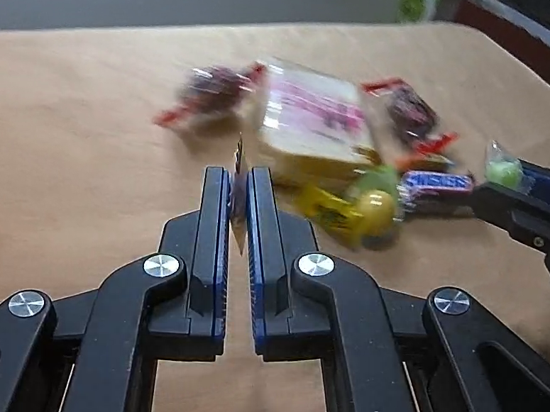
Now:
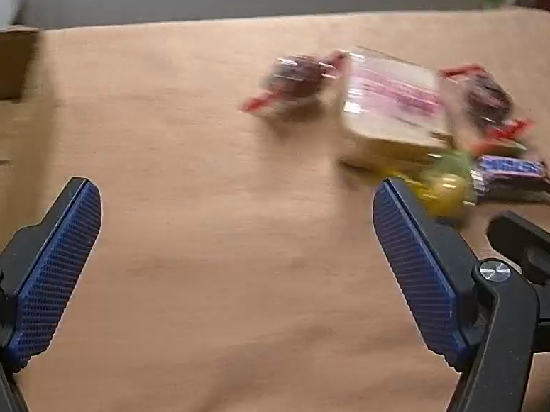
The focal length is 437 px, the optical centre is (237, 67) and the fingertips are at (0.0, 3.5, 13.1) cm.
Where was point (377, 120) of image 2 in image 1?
[297, 135]
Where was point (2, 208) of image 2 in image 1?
out of view
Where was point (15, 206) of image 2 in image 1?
out of view
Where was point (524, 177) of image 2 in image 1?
[451, 192]
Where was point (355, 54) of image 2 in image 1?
[273, 66]
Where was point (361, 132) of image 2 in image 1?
[281, 147]
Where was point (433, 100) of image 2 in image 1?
[355, 114]
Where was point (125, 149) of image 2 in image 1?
[31, 164]
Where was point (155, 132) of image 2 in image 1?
[63, 146]
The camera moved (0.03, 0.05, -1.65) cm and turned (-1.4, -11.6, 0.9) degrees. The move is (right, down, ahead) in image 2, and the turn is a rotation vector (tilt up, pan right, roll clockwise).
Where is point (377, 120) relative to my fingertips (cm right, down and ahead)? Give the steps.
In image 1: (297, 135)
Lens distortion: too large to triangulate
Estimated depth ≈ 28.0 cm
Right of the camera ≈ 9.4 cm
Down from the camera ≈ 3.5 cm
Offset = (right, down, depth) - fingertips = (9.4, 3.5, 28.0) - (0.0, 3.5, 13.1) = (9.4, 0.0, 14.9) cm
Between the fingers? no
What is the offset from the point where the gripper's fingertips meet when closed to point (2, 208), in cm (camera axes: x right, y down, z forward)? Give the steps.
In image 1: out of view, so can't triangulate
Estimated depth ≈ 17.6 cm
Right of the camera ≈ -11.0 cm
Down from the camera ≈ 6.6 cm
Offset = (right, down, depth) - fingertips = (-11.0, 6.6, 17.6) - (0.0, 3.5, 13.1) = (-11.0, 3.1, 4.5) cm
Between the fingers? no
